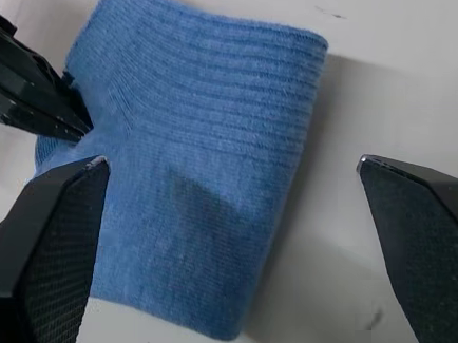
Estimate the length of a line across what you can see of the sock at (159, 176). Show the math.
Real span ≈ 8.5 cm
Endpoints: (117, 302), (214, 15)
Apparent span = √((214 − 117)² + (302 − 15)²) = 303 px
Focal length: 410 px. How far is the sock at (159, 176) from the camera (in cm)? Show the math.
Depth = focal length × real span / apparent span = 410 × 8.5 / 303 = 11.5 cm
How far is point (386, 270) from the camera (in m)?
0.090
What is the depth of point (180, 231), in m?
0.111
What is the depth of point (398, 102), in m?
0.101
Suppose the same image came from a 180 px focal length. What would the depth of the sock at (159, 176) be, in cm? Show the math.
Depth = focal length × real span / apparent span = 180 × 8.5 / 303 = 5.0 cm
